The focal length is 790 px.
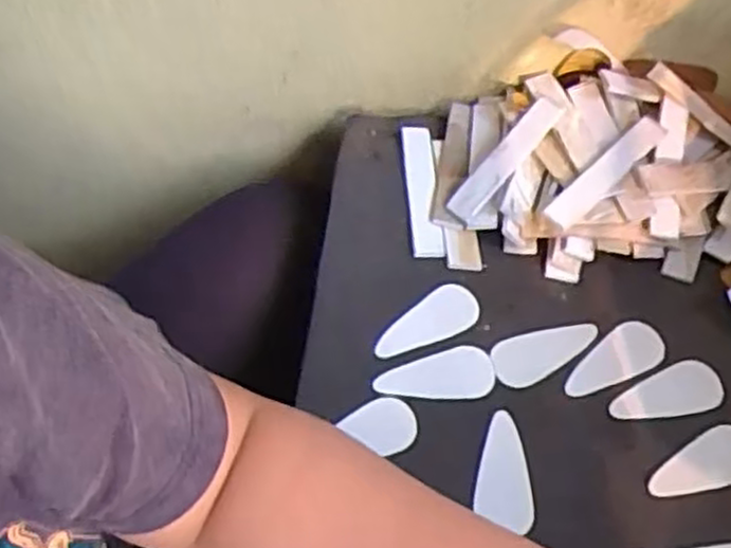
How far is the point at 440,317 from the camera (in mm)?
488

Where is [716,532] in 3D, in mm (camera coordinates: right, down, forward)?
(190, 140, 423)

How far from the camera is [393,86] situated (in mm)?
581

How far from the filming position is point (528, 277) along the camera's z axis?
511 millimetres

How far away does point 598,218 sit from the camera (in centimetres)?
50.5

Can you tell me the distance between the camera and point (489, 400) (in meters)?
0.462

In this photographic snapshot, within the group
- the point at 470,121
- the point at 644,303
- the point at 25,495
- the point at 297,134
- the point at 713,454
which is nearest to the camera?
the point at 25,495

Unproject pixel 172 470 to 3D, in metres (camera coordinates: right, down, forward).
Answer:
(-0.081, 0.083, 0.342)

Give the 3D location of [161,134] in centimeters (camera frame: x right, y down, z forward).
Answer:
(-16.3, -11.1, 64.2)

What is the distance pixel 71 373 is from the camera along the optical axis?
0.286m

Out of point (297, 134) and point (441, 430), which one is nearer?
point (441, 430)

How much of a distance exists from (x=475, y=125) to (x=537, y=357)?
0.179 m

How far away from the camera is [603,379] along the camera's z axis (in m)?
0.469

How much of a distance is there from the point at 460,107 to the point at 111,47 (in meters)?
0.253

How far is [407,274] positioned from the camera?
19.90 inches

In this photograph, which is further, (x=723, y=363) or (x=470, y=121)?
(x=470, y=121)

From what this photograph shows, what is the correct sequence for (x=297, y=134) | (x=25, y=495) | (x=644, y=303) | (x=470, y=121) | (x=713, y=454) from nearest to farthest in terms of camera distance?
(x=25, y=495) < (x=713, y=454) < (x=644, y=303) < (x=470, y=121) < (x=297, y=134)

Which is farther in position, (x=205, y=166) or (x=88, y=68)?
(x=205, y=166)

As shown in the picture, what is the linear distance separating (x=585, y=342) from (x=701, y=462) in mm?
95

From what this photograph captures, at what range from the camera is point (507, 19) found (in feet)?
1.728

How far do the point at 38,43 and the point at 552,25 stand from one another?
36.4 cm

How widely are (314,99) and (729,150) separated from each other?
300mm

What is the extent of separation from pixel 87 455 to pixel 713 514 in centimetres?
32.7
